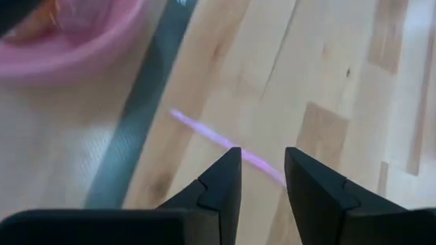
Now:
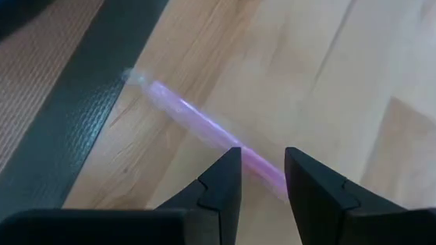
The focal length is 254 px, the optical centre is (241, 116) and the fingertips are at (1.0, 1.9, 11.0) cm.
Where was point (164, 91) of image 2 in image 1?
[177, 113]
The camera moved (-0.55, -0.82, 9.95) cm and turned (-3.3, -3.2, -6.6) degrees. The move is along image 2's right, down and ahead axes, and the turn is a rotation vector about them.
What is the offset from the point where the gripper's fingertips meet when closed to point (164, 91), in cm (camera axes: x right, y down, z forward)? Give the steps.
Match in image 1: (177, 113)
Lens distortion: small
Without the rotation = (177, 113) rotated by (3.3, 3.2, 6.6) degrees = (193, 92)
Parallax in x = 193 − 164 = 29 px
Pixels from centre = 193 − 241 = -48 px
Depth = (focal length × move right − pixels from centre × move ahead) ÷ parallax = (254 × (-0.55) − (-48) × 9.95) ÷ 29 = (-139.7 − (-477.6)) ÷ 29 = 337.9 ÷ 29 = 11.7 cm
Right of the camera = (x − centre x) × depth ÷ focal length = (164 − 241) × 11.7 ÷ 254 = -3.5 cm
Down from the camera = (y − centre y) × depth ÷ focal length = (91 − 116) × 11.7 ÷ 254 = -1.2 cm
Offset = (right, down, depth) − fingertips = (-3.5, -1.2, 11.7) − (1.0, 1.9, 11.0) = (-4.5, -3.1, 0.7) cm
Between the fingers? no
